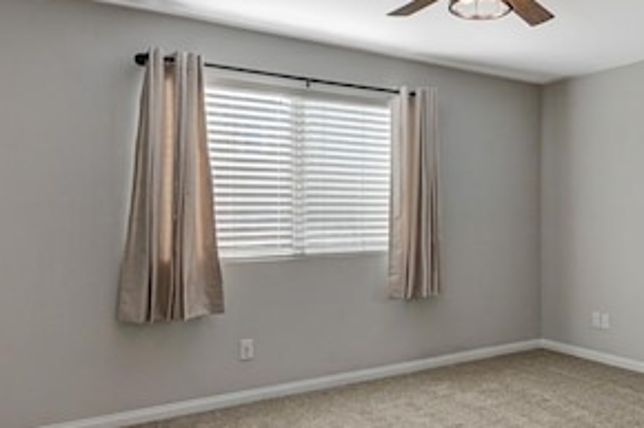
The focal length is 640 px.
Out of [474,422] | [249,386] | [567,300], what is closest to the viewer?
[474,422]

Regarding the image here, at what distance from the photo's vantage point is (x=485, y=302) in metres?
5.35

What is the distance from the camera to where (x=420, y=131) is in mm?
4872

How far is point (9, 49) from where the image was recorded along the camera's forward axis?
12.8 feet

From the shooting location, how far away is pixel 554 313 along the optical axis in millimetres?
5513

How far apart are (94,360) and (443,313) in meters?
2.47

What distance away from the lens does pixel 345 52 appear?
4.78 meters

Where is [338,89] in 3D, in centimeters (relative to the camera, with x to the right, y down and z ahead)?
(15, -90, 475)

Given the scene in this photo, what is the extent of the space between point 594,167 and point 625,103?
0.60 metres

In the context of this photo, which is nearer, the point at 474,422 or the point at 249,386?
the point at 474,422

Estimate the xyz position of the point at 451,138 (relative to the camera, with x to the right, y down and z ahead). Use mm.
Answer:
(1083, -624, 5198)

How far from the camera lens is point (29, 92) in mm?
3942

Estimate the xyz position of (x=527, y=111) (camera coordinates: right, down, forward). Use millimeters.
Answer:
(1856, -927, 5547)

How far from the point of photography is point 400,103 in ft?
16.0

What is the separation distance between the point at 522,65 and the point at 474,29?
107cm

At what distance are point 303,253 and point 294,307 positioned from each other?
1.22 feet

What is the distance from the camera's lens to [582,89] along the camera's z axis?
203 inches

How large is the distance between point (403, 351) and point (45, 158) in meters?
2.70

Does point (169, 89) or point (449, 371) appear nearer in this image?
point (169, 89)

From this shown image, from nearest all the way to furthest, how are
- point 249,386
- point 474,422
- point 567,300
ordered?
1. point 474,422
2. point 249,386
3. point 567,300

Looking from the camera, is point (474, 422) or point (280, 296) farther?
point (280, 296)

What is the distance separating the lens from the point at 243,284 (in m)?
4.47

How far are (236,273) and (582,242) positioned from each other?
285cm
